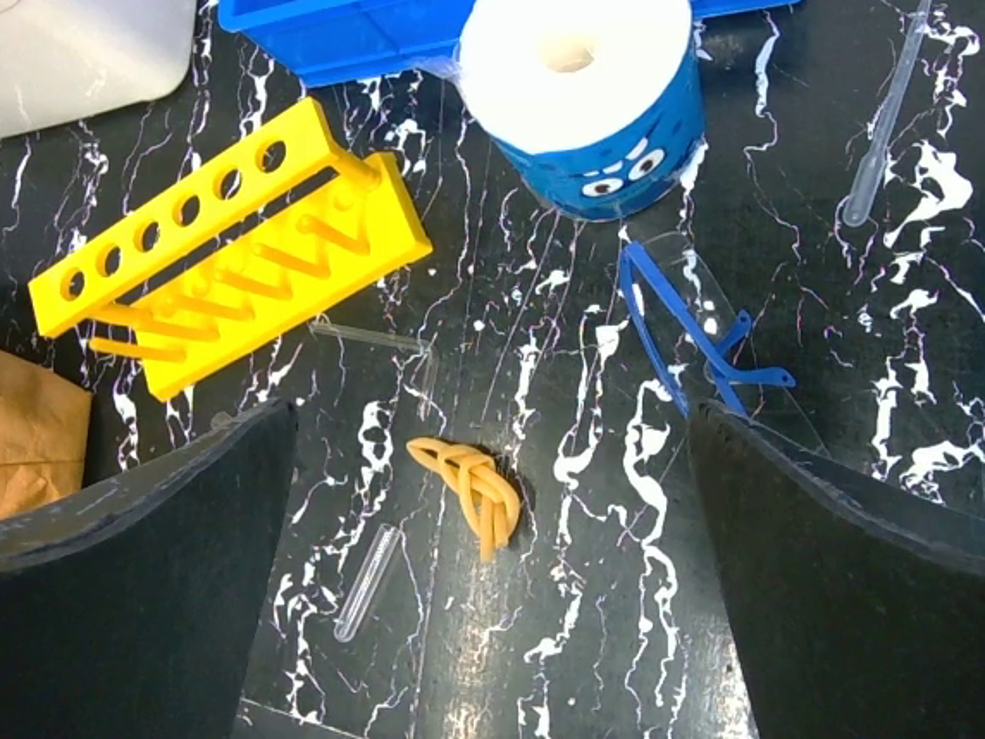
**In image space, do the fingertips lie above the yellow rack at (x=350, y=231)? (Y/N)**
N.

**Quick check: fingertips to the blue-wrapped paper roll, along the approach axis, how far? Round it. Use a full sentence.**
The forward distance from the fingertips along the gripper's pointing direction to the blue-wrapped paper roll is 20 centimetres.

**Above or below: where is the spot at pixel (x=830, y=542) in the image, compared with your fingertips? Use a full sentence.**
The spot at pixel (x=830, y=542) appears below the fingertips in the image.

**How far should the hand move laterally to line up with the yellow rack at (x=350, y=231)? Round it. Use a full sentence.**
The horizontal offset in the image from the tool tip to the yellow rack is 10 centimetres left.

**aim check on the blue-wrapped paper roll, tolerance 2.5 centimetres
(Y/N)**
N

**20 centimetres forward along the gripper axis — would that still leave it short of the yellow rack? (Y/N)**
Y

